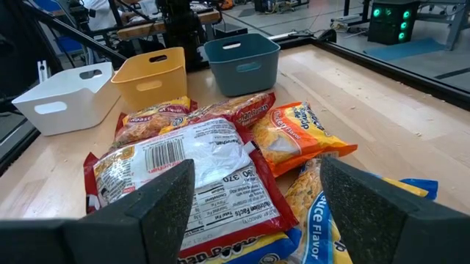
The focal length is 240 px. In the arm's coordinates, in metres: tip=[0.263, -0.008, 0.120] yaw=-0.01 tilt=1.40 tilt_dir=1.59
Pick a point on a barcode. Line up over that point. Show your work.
Barcode: at (164, 154)
Spot straight below the gripper: below the image
Offset right in the image ≈ -0.068 m
Offset up in the image ≈ 0.062 m
Image right, in the arm's axes = (cos(yaw), sin(yaw)) = (cos(-0.01), sin(-0.01)) = (1.000, -0.010)
Image up, in the arm's axes = (-sin(yaw), cos(yaw)) = (0.010, 1.000)
Move = offset right * image right + offset up * image up = -0.068 * (1.000, -0.010) + 0.062 * (0.010, 1.000) = (-0.067, 0.063) m
New position = tip + move = (0.263, -0.008) + (-0.067, 0.063) = (0.196, 0.055) m
Distance to move = sqrt((-0.067)^2 + 0.063^2) = 0.092 m
Already lined up (within 0.02 m)? 0.092 >= 0.02, so no
